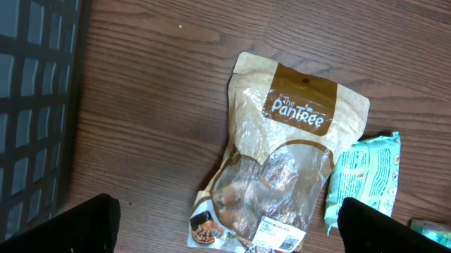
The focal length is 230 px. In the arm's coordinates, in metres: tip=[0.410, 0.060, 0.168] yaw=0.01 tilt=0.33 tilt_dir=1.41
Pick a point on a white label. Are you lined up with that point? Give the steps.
White label: at (279, 236)
Where the gripper would land: (216, 136)
Offset right in the picture ~ 0.068 m
Offset up in the picture ~ -0.105 m
Picture right, in the arm's axes = (cos(yaw), sin(yaw)) = (cos(0.01), sin(0.01)) = (1.000, 0.010)
Picture up, in the arm's axes = (-sin(yaw), cos(yaw)) = (-0.010, 1.000)
Move = offset right * picture right + offset up * picture up = 0.068 * (1.000, 0.010) + (-0.105) * (-0.010, 1.000) = (0.069, -0.104) m
Goal = tip + move = (0.410, 0.060) + (0.069, -0.104) = (0.479, -0.044) m
Distance to move = sqrt(0.069**2 + (-0.104)**2) = 0.125 m
Lined up (within 0.02 m)? 0.125 >= 0.02, so no
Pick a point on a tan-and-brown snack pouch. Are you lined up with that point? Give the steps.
Tan-and-brown snack pouch: at (298, 115)
Where the gripper would land: (216, 136)
Offset right in the picture ~ 0.082 m
Offset up in the picture ~ 0.028 m
Picture right, in the arm's axes = (cos(yaw), sin(yaw)) = (cos(0.01), sin(0.01)) = (1.000, 0.010)
Picture up, in the arm's axes = (-sin(yaw), cos(yaw)) = (-0.010, 1.000)
Move = offset right * picture right + offset up * picture up = 0.082 * (1.000, 0.010) + 0.028 * (-0.010, 1.000) = (0.082, 0.029) m
Goal = tip + move = (0.410, 0.060) + (0.082, 0.029) = (0.492, 0.089) m
Distance to move = sqrt(0.082**2 + 0.029**2) = 0.087 m
Lined up (within 0.02 m)? 0.087 >= 0.02, so no
